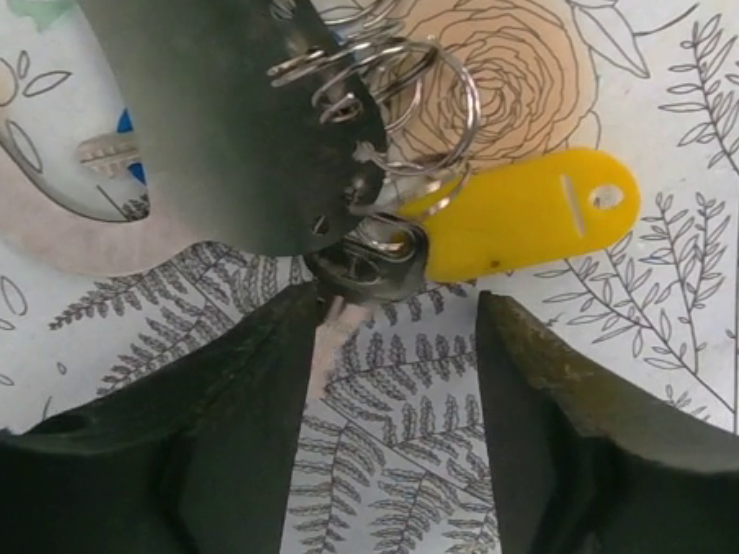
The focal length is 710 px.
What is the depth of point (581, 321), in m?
0.15
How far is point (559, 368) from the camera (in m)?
0.10
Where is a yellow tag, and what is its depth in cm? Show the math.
Position in the image: (538, 211)
Endpoints: (429, 235), (637, 188)
Apparent span = √((637 - 429)² + (235 - 188)²) = 213 px
Physical span ≈ 4.2 cm
Distance from the camera = focal length · physical span / apparent span = 710 · 4.2 / 213 = 14.0 cm
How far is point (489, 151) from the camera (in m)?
0.14
